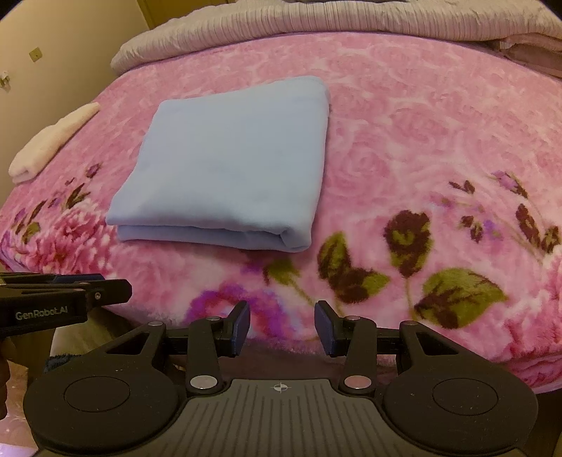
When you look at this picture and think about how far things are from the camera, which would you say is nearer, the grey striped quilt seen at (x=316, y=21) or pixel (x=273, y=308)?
pixel (x=273, y=308)
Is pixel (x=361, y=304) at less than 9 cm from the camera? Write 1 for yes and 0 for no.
0
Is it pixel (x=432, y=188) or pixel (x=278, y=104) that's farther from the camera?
pixel (x=278, y=104)
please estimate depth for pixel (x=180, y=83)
56.3 cm
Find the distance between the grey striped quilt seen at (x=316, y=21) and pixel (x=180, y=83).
44.7 cm
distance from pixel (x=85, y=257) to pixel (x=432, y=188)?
43.0 cm
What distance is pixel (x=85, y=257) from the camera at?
28.4 cm
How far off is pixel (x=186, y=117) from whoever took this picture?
31.7 cm
